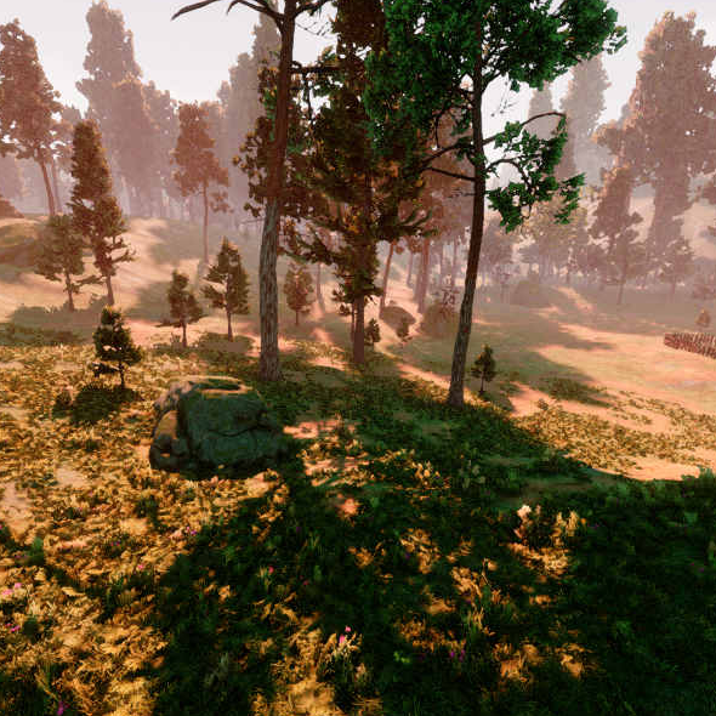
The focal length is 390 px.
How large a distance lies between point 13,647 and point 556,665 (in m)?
6.38

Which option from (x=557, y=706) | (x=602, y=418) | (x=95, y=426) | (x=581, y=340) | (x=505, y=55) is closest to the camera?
(x=557, y=706)

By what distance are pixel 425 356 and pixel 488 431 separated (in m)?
23.2

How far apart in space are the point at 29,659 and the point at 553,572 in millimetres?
6833

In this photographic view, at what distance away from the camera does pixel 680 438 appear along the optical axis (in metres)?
21.9

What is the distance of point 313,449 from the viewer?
43.7 feet

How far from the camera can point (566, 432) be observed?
64.9 feet

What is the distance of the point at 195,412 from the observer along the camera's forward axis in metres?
11.6

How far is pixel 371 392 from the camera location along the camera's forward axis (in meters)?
24.0

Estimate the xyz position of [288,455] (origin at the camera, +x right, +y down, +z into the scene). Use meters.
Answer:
(-2.37, 3.31, 13.20)

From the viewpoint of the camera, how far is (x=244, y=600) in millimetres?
5537

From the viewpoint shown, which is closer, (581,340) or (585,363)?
(585,363)

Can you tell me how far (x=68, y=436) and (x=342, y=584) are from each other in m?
10.2

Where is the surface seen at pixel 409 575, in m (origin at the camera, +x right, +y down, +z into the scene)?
(0.79, 3.35, 6.04)

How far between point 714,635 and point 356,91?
115ft

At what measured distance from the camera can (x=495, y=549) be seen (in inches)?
256

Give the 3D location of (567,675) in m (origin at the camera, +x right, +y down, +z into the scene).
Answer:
(2.06, 3.12, 3.89)

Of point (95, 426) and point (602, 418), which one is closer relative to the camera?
point (95, 426)

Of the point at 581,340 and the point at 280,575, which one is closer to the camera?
the point at 280,575

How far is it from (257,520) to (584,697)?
6.09 metres

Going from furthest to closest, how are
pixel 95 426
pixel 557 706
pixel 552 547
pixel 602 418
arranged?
pixel 602 418, pixel 95 426, pixel 552 547, pixel 557 706

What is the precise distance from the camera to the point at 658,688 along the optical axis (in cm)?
362

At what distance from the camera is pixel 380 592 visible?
549 centimetres
